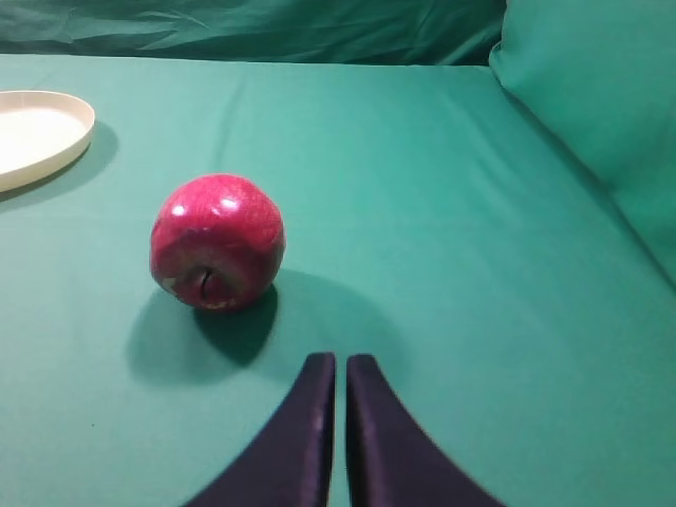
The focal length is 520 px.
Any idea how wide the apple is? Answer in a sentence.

I'd estimate 72 millimetres.

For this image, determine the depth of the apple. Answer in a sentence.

I'd say 274 millimetres.

